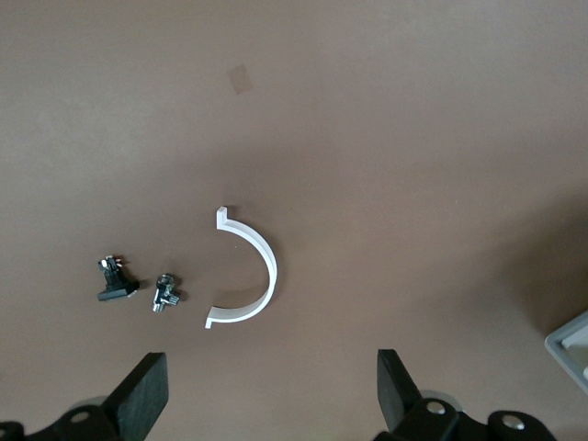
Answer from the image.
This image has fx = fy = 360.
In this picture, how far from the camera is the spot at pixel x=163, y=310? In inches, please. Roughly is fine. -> 22 in
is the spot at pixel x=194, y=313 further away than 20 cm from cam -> Yes
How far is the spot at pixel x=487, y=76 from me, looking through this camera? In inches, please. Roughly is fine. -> 16 in
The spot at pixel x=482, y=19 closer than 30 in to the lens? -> Yes
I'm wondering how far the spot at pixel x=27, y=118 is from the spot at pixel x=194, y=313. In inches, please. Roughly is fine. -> 14 in
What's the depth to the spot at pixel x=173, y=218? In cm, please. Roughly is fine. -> 50 cm
